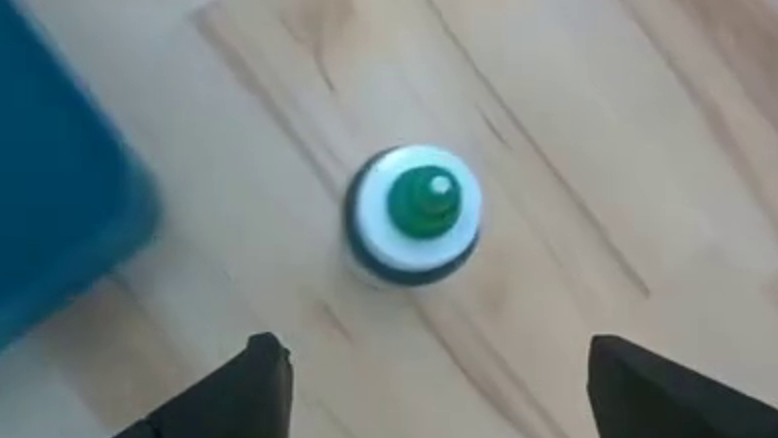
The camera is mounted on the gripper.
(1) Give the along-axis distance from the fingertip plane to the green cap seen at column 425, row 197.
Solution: 34 mm
